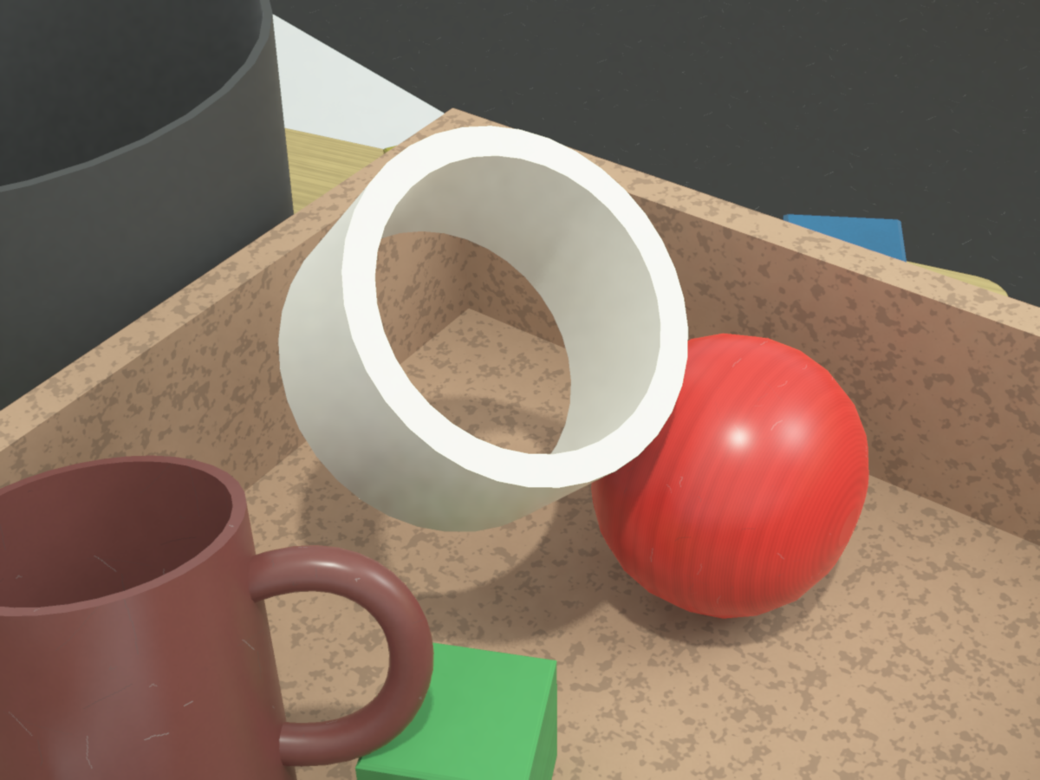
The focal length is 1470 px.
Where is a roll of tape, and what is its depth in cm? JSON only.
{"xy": [573, 270], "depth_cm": 39.7}
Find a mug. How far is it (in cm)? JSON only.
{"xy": [173, 634], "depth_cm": 29.6}
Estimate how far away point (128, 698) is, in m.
0.296
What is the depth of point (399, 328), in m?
0.504
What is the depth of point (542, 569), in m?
0.435
